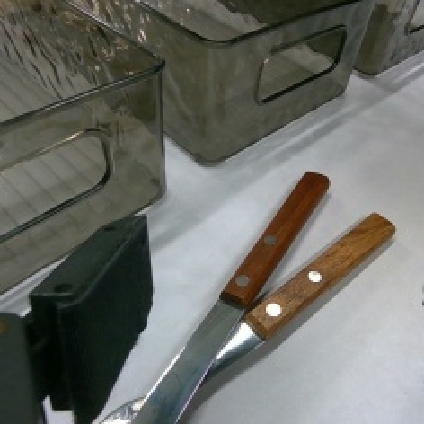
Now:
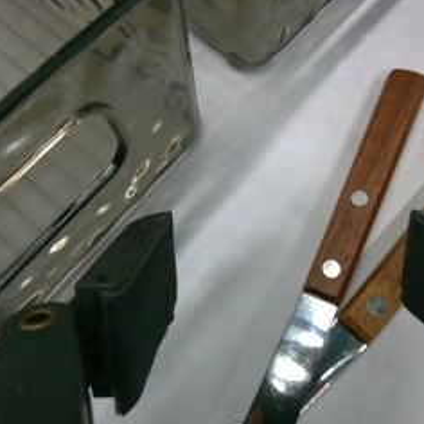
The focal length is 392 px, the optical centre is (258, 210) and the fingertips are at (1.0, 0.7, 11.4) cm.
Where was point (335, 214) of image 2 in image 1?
[252, 249]
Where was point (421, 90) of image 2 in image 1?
[323, 184]
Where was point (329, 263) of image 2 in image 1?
[242, 277]
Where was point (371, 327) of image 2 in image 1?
[267, 323]
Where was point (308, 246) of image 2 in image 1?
[231, 275]
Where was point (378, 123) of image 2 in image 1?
[291, 200]
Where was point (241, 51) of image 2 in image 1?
[203, 152]
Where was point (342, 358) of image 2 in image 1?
[239, 347]
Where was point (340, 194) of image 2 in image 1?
[258, 239]
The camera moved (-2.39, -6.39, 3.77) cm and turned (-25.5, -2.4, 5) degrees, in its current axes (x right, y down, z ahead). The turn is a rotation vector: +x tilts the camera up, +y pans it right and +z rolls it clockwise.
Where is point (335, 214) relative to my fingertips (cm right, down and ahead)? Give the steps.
Same point in image 1: (252, 249)
Lens distortion: small
With the camera's turn undone = (252, 249) rotated by (25.5, 2.4, -5) degrees = (264, 69)
Disparity in y = 69 - 214 = -145 px
Pixels from centre = 69 - 210 = -141 px
Depth = (focal length × move down - pixels from centre × move ahead) / disparity = (392 × (-6.39) - (-141) × 3.77) / (-145) = (-2504.88 - (-531.57)) / (-145) = -1973.31 / (-145) = 13.6 cm
Right of the camera = (x - centre x) × depth / focal length = (335 - 258) × 13.6 / 392 = 2.7 cm
Down from the camera = (y - centre y) × depth / focal length = (214 - 210) × 13.6 / 392 = 0.1 cm
Offset = (right, down, depth) - fingertips = (2.7, 0.1, 13.6) - (1.0, 0.7, 11.4) = (1.7, -0.6, 2.2) cm
Between the fingers? no
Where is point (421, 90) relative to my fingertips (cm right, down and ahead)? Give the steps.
Same point in image 1: (323, 184)
Lens distortion: small
With the camera's turn undone = (323, 184) rotated by (25.5, 2.4, -5) degrees = (340, -19)
Disparity in y = -19 - 90 = -109 px
Pixels from centre = -19 - 210 = -229 px
Depth = (focal length × move down - pixels from centre × move ahead) / disparity = (392 × (-6.39) - (-229) × 3.77) / (-109) = (-2504.88 - (-863.33)) / (-109) = -1641.55 / (-109) = 15.1 cm
Right of the camera = (x - centre x) × depth / focal length = (421 - 258) × 15.1 / 392 = 6.3 cm
Down from the camera = (y - centre y) × depth / focal length = (90 - 210) × 15.1 / 392 = -4.6 cm
Offset = (right, down, depth) - fingertips = (6.3, -4.6, 15.1) - (1.0, 0.7, 11.4) = (5.3, -5.3, 3.7) cm
Between the fingers? no
